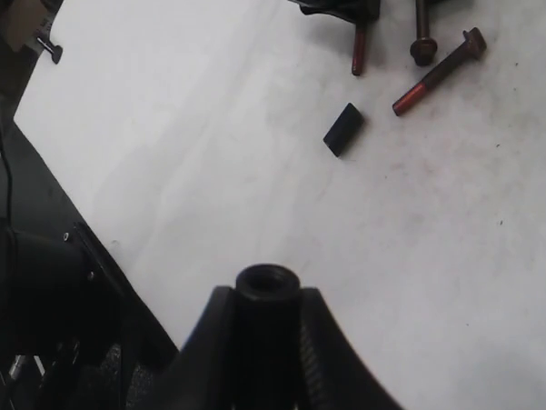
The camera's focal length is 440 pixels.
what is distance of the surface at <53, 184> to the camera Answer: 54.8 cm
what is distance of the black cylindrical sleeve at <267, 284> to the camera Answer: 11.4 cm
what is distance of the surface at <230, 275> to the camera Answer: 39.3 cm
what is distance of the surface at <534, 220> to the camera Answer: 26.8 cm
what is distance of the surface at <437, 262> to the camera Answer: 29.7 cm
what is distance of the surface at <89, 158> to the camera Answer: 52.3 cm
